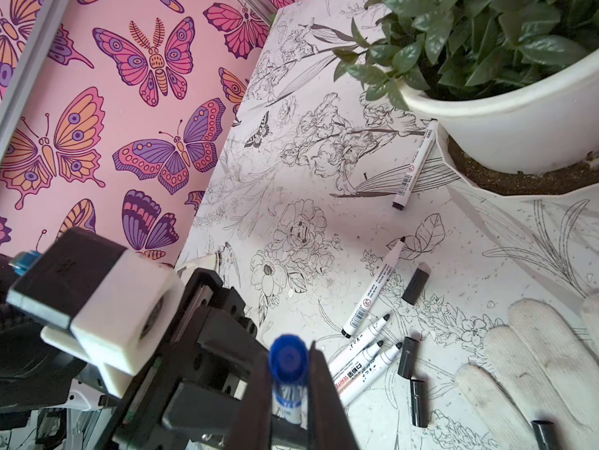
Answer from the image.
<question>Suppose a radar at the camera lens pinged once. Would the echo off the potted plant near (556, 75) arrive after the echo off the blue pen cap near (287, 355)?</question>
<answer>Yes</answer>
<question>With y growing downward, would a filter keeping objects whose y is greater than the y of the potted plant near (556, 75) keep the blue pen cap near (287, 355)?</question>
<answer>Yes</answer>
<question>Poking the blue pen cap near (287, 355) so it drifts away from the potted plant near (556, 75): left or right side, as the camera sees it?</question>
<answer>Right</answer>
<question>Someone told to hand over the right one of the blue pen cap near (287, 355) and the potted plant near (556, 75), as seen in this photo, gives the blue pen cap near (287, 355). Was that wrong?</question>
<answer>Yes</answer>
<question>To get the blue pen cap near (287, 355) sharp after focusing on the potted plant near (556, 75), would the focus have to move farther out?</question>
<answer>No</answer>
